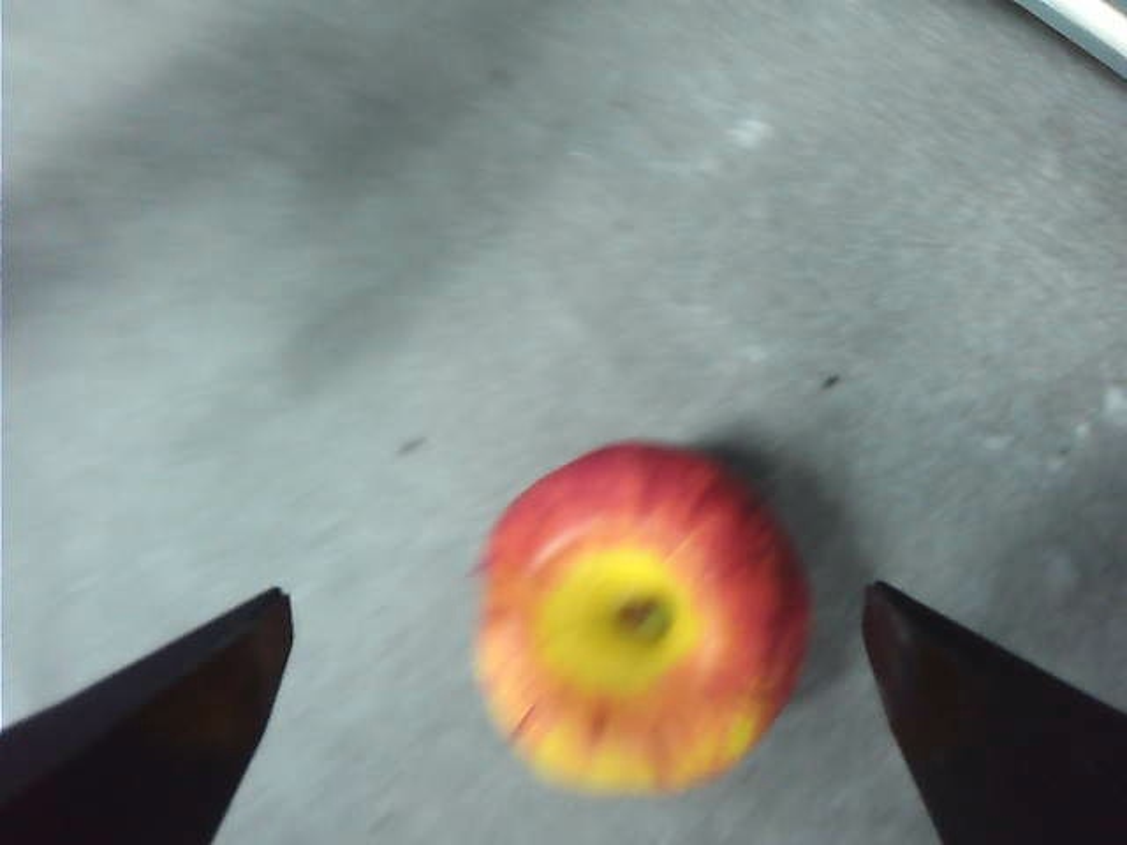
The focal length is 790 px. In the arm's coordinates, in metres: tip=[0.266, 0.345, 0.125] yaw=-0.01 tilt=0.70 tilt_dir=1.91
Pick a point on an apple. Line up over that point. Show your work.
Apple: pixel (643, 629)
Going straight down, the gripper lands at: (628, 618)
Gap right in the image ≈ 0.003 m
Gap up in the image ≈ -0.002 m
Image right, in the arm's axes = (cos(yaw), sin(yaw)) = (cos(-0.01), sin(-0.01)) = (1.000, -0.010)
Image up, in the arm's axes = (-sin(yaw), cos(yaw)) = (0.010, 1.000)
Move = gap right × image right + gap up × image up = 0.003 × (1.000, -0.010) + (-0.002) × (0.010, 1.000) = (0.003, -0.002) m
Target = tip + move = (0.266, 0.345) + (0.003, -0.002) = (0.269, 0.343) m
Distance to move = √(0.003² + (-0.002)²) = 0.004 m
Lined up already (within 0.02 m)? 0.004 < 0.02, so yes
